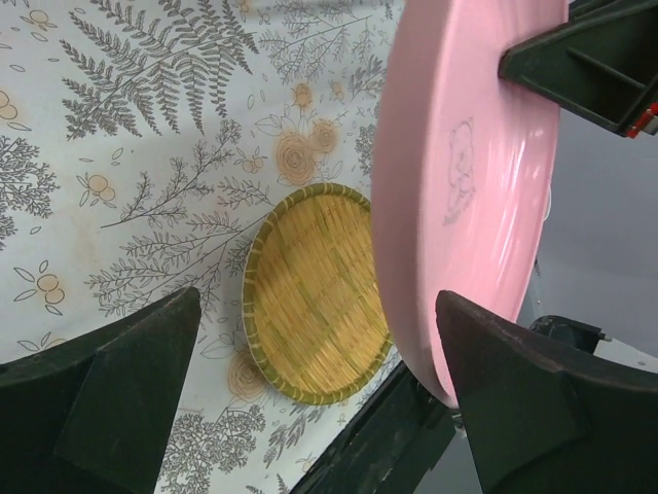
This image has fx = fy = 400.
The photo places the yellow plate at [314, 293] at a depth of 33.2 centimeters.
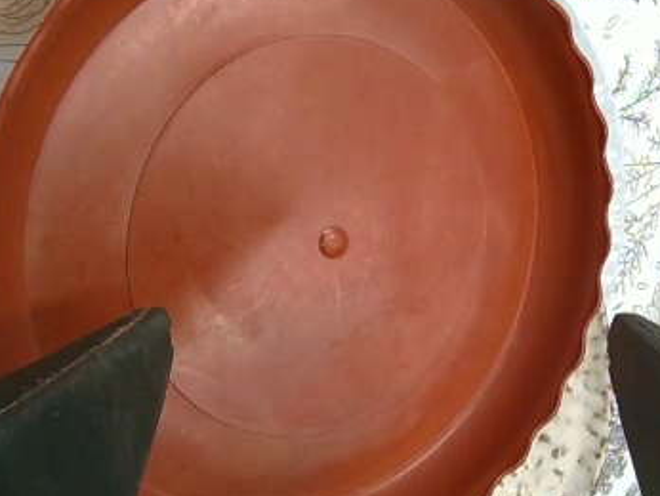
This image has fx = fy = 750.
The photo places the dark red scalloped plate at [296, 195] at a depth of 19.0 centimeters.
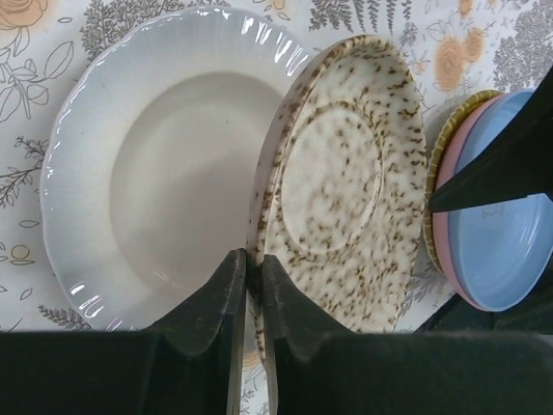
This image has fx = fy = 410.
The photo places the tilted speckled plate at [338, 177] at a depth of 17.2 centimeters.
